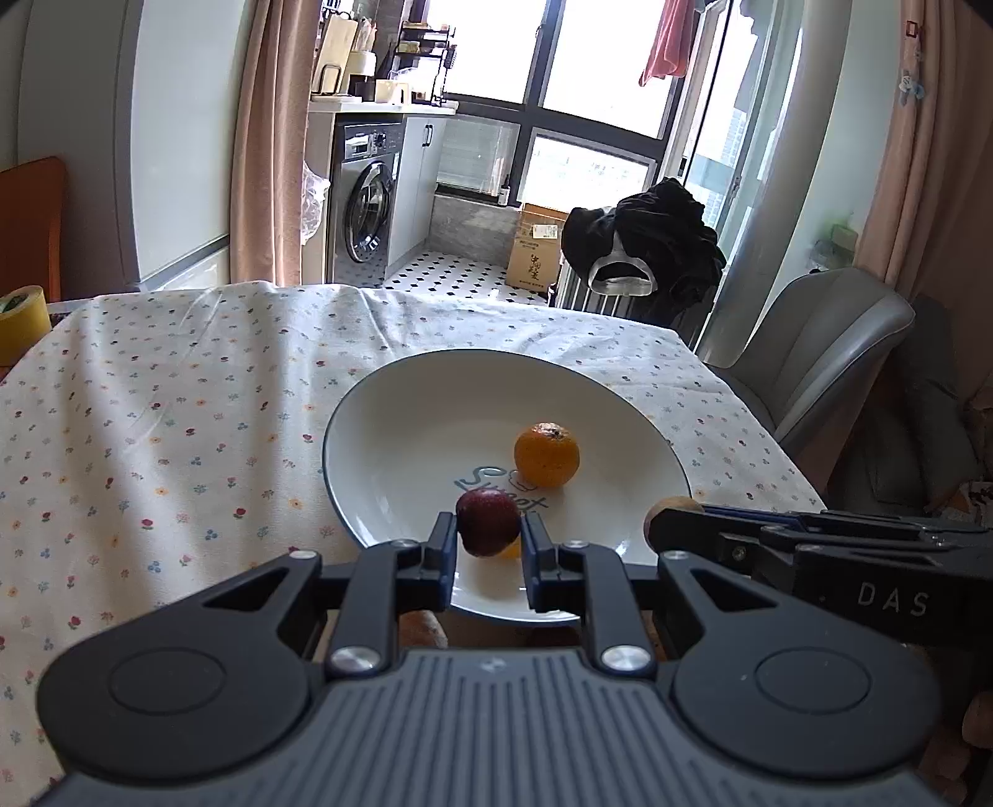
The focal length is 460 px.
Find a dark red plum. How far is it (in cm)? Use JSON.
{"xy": [489, 520], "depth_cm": 13.6}
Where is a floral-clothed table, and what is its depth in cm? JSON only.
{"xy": [156, 434], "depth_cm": 25.0}
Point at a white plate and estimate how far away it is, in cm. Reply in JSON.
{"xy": [398, 428], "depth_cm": 28.0}
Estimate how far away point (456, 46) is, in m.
2.047
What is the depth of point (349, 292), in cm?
45.3
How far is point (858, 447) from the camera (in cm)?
103.6
